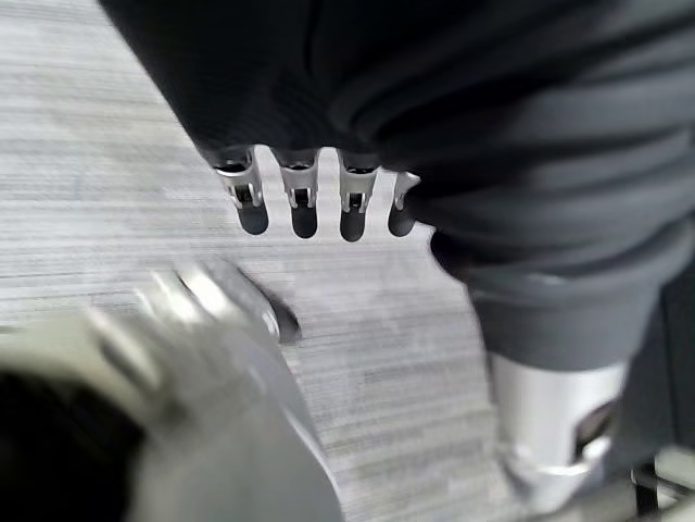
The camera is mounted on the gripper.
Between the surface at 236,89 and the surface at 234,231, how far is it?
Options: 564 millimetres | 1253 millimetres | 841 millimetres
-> 564 millimetres
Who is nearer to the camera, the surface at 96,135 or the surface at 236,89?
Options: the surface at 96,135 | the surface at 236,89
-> the surface at 236,89
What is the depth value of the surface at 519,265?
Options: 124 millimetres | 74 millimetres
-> 74 millimetres
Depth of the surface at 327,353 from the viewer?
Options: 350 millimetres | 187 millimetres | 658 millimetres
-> 658 millimetres
